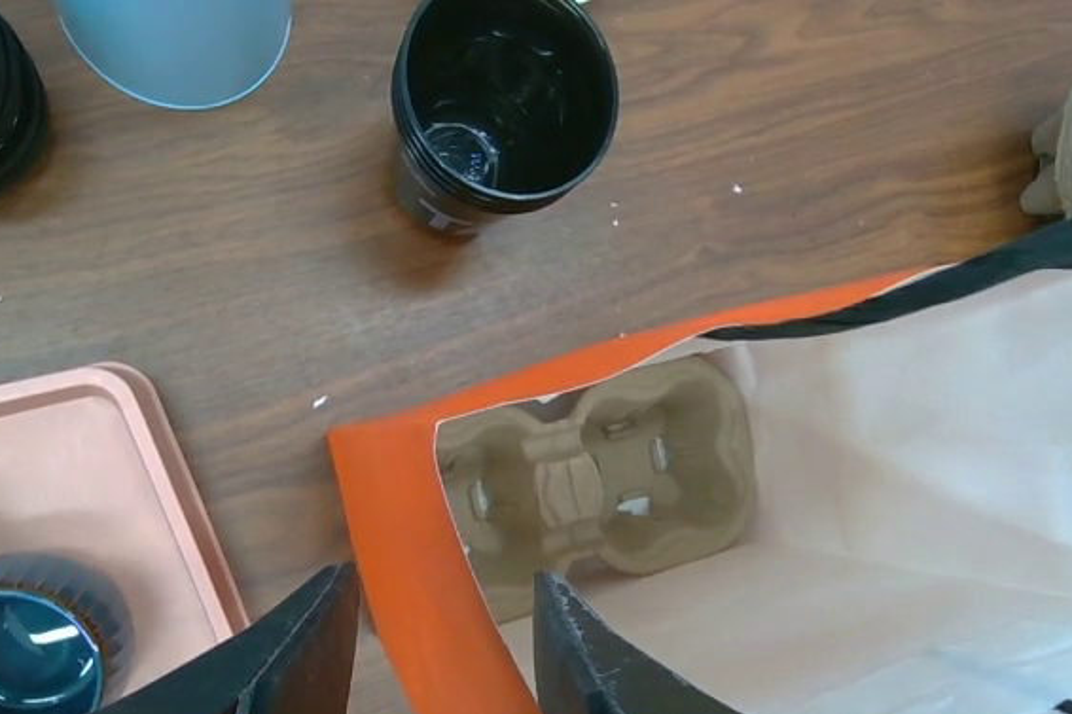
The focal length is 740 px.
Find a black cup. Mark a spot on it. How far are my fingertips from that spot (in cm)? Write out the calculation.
Where the fingertips would meet: pixel (442, 582), depth ≈ 14.8 cm
Black cup: pixel (502, 84), depth ≈ 34.3 cm
Ahead = object depth - fingertip depth = 34.3 - 14.8 = 19.5 cm
Right of the fingertips ≈ 1.7 cm
Down from the fingertips ≈ -20.0 cm
Total distance = √(ahead² + right² + down²) = √(19.5² + 1.7² + (-20.0)²) = 28.0 cm
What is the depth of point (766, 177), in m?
0.445
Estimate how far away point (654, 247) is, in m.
0.425
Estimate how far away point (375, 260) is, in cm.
38.1
